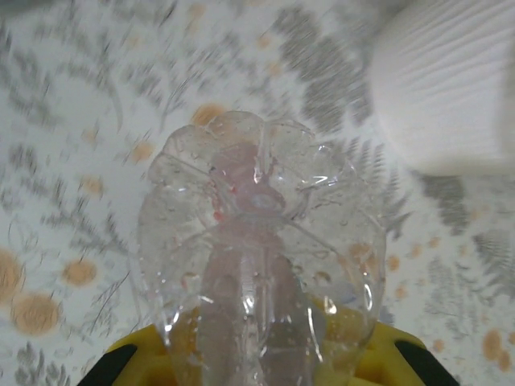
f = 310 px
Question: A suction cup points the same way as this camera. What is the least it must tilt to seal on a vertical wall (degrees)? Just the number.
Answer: 65

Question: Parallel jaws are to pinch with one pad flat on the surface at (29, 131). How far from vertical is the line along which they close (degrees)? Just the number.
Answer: 0

